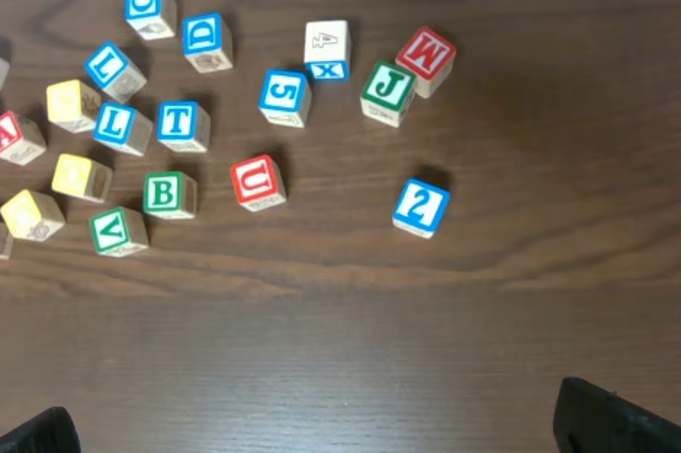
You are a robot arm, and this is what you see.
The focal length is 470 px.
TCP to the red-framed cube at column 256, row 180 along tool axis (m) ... 0.259
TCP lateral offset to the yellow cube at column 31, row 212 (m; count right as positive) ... -0.215
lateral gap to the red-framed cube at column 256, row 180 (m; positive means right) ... -0.032
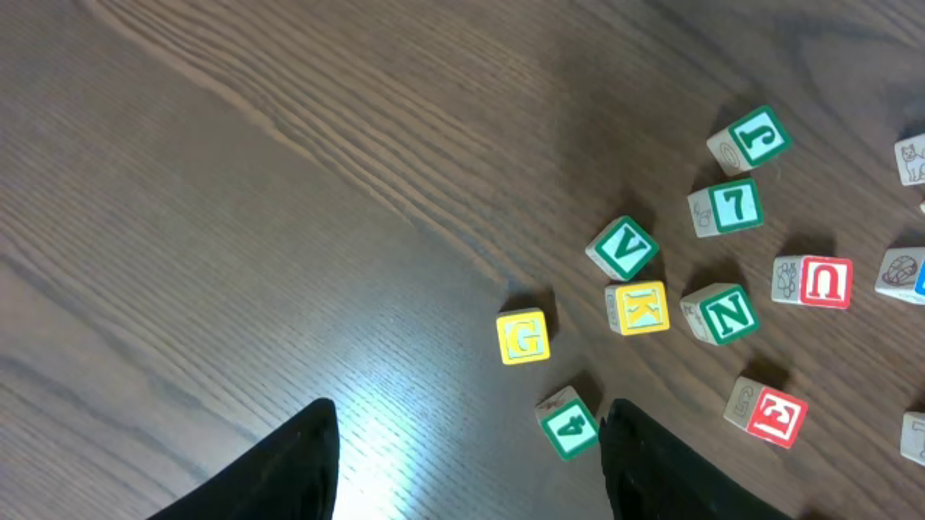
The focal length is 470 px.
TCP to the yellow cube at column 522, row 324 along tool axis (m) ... 0.176
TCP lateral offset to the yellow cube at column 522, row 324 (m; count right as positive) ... +0.036
